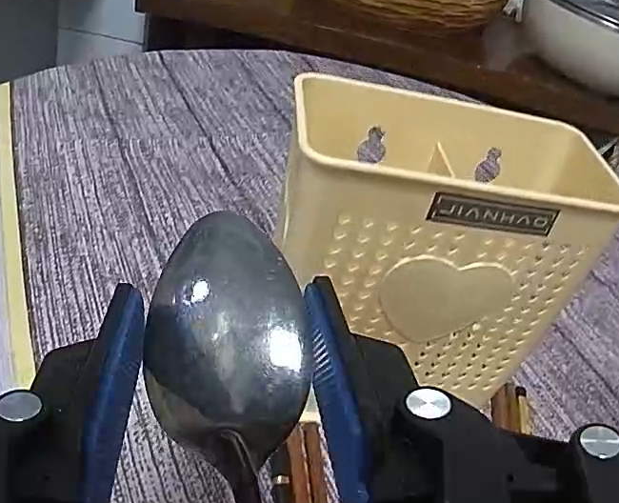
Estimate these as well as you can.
Does the point at 12,154 fall at a range of less than 0.9 metres from the camera?
Answer:
Yes
How far away does the point at 230,58 sit from the point where this was shot (m)? Round it.
Answer:
Approx. 0.61 metres
What is the distance between the camera and the point at 101,313 (m)? Round it.
Answer:
Approx. 0.31 metres
How far is the point at 84,43 from me, looking through this camera (m)? Round it.
Answer:
Approx. 0.91 metres
What's the depth of the point at 389,327 in this frame (m)? Round it.
Answer:
Approx. 0.25 metres
